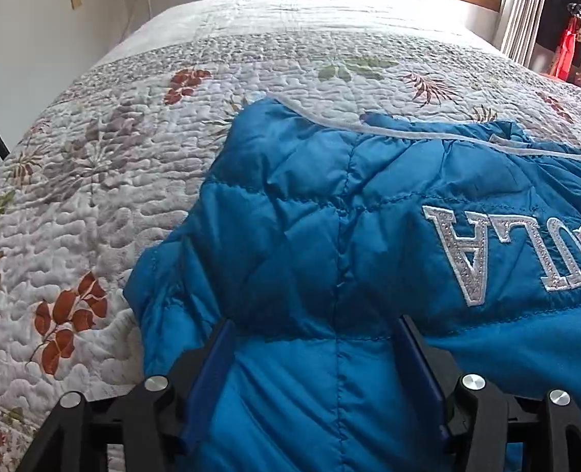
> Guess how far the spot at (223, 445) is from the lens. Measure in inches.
3.5
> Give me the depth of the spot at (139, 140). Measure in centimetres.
29.5
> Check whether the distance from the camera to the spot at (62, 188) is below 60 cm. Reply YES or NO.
YES.
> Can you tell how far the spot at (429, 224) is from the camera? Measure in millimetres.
131
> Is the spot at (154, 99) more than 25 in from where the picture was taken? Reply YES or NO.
NO.
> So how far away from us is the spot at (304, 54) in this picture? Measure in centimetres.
42.0
